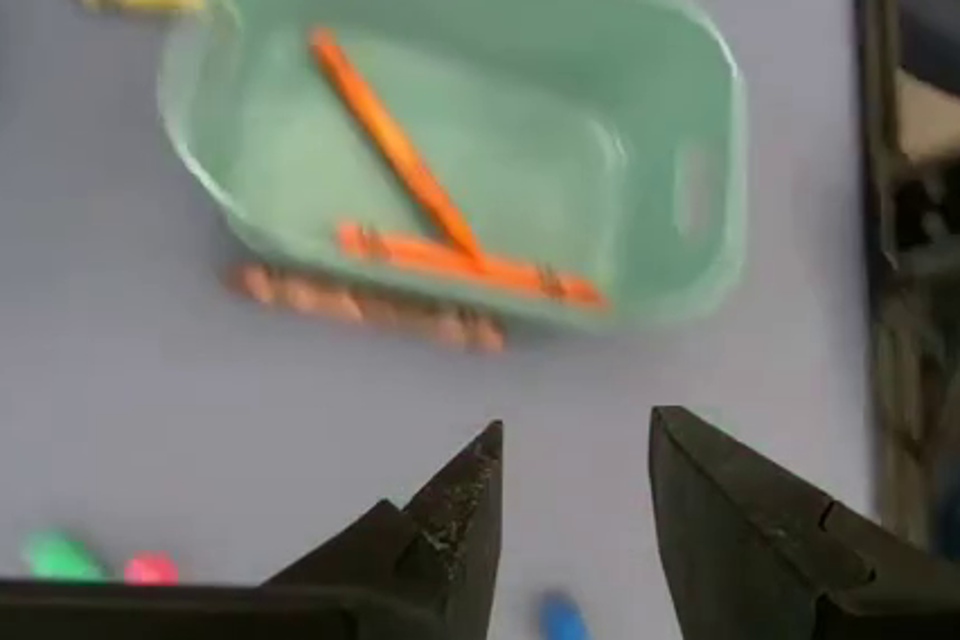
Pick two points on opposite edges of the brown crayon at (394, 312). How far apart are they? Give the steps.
Actual size: about 8.8 cm
Endpoints: (225, 276), (503, 336)
Size in the image = sqrt((503 - 225)^2 + (336 - 276)^2) = 284 px
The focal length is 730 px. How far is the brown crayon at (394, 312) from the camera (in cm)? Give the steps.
Distance from the camera = focal length * actual size / size in the image = 730 * 8.8 / 284 = 22.6 cm
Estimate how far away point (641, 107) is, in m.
0.26
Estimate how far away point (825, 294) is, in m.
0.30
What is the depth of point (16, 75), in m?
0.22
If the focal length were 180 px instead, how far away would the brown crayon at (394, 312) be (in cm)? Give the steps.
Distance from the camera = focal length * actual size / size in the image = 180 * 8.8 / 284 = 5.6 cm
